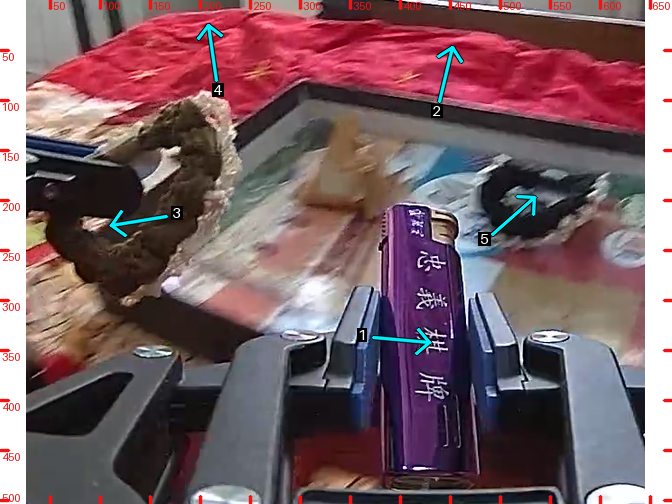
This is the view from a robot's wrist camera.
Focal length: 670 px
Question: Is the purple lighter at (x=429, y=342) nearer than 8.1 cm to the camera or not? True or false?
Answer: false

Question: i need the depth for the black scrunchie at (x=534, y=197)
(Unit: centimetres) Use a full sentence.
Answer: Looking through the camera, the black scrunchie at (x=534, y=197) is about 36.4 cm away.

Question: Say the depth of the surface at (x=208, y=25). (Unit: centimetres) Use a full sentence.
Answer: Looking through the camera, the surface at (x=208, y=25) is about 69.0 cm away.

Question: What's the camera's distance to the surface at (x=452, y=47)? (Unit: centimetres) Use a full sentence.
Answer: The distance between the lens and the surface at (x=452, y=47) is 56.6 cm.

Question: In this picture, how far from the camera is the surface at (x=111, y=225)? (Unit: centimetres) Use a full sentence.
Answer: Seen from the camera, the surface at (x=111, y=225) lies at a depth of 22.2 cm.

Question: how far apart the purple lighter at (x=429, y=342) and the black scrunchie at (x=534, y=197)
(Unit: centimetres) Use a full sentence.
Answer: A string stretched from the purple lighter at (x=429, y=342) to the black scrunchie at (x=534, y=197) would measure 25.7 cm.

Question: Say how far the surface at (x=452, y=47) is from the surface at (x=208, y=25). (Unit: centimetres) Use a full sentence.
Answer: A straight line from the surface at (x=452, y=47) to the surface at (x=208, y=25) would be 27.9 cm long.

